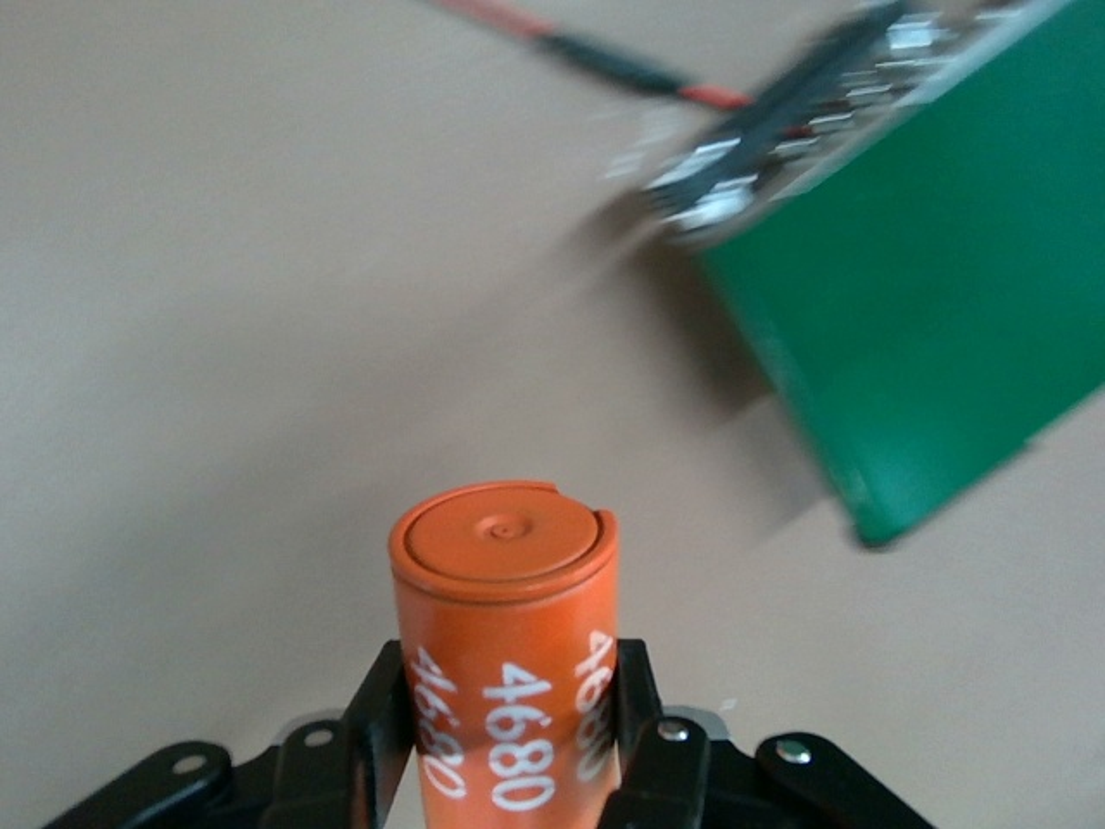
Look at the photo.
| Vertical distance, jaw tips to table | 14.0 centimeters |
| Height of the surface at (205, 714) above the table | 0.0 centimeters |
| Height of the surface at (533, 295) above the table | 0.0 centimeters |
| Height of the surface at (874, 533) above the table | 6.8 centimeters |
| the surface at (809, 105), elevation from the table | 5.6 centimeters |
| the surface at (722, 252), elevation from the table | 6.6 centimeters |
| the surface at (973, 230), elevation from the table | 6.9 centimeters |
